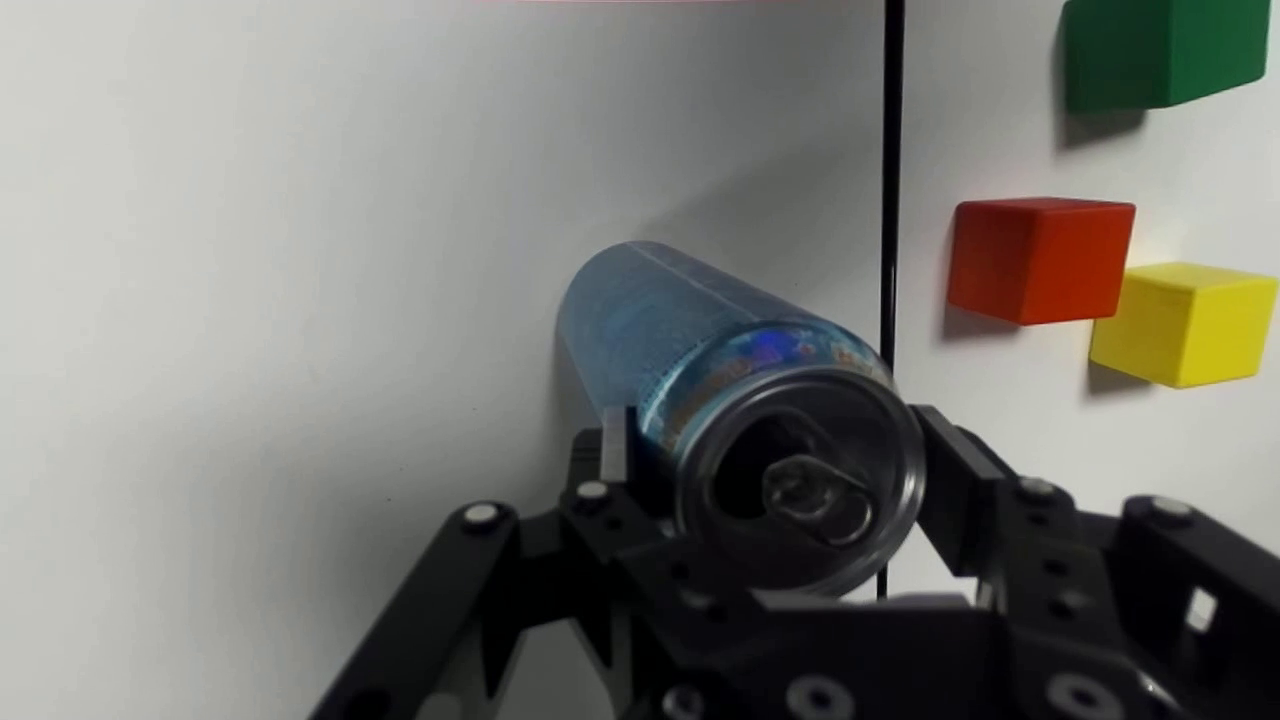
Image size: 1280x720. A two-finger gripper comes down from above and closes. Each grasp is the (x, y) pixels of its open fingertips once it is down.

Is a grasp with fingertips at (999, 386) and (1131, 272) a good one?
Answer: No

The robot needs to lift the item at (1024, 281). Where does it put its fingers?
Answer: [[1022, 331], [1037, 174]]

